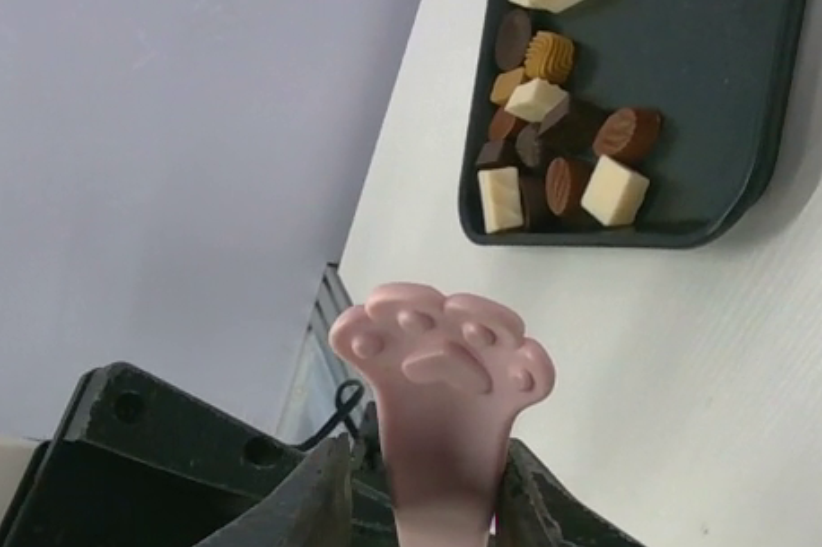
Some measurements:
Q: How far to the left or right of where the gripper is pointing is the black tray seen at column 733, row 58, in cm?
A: Right 13.0 cm
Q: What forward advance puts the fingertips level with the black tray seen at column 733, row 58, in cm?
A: 22.7 cm
